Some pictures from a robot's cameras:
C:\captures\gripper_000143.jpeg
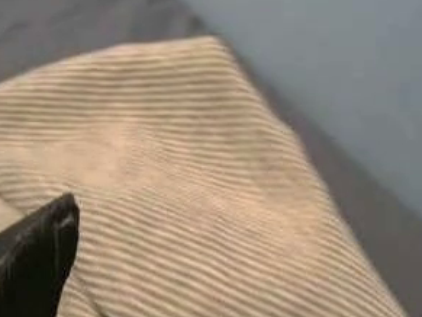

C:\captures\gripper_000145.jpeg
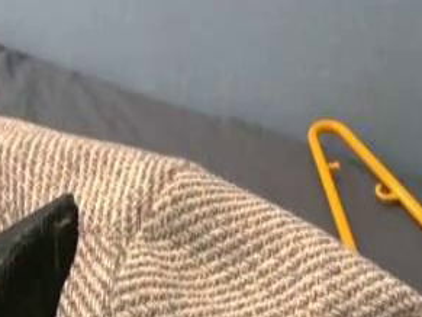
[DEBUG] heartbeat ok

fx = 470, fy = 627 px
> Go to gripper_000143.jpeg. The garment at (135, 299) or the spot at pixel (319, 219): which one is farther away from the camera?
the spot at pixel (319, 219)
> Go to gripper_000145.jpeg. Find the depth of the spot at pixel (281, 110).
around 0.606 metres
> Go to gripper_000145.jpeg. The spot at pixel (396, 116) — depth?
around 0.533 metres
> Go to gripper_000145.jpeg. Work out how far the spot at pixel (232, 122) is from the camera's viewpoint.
around 0.622 metres
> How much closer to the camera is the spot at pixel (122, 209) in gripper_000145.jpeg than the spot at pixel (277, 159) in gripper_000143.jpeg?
0.135 metres
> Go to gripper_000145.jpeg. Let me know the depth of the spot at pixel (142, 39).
around 0.681 metres
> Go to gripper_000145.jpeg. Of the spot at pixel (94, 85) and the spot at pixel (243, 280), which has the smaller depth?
the spot at pixel (243, 280)
